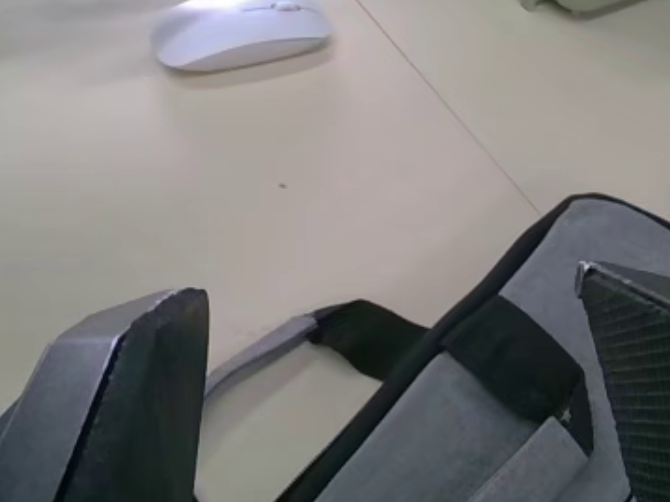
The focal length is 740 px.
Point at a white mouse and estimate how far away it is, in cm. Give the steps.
Pixel: (234, 27)
Edges: (153, 41), (322, 13)
Size in pixels = sqrt((322 - 153)^2 + (41 - 13)^2) = 171 px
Actual size: about 10.7 cm
Depth = focal length * actual size / size in pixels = 740 * 10.7 / 171 = 46.3 cm
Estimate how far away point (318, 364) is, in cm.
32.3
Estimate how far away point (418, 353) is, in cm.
27.5
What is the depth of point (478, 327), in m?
0.28
